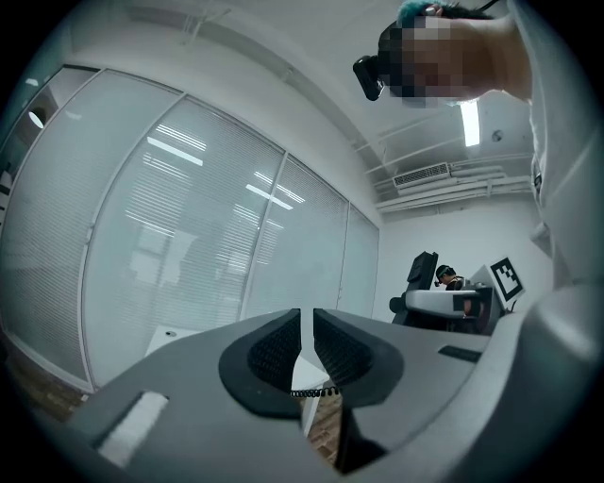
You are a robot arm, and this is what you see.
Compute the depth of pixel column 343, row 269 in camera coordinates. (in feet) 5.5
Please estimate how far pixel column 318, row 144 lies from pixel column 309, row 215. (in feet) 3.2
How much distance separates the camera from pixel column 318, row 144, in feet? 5.2
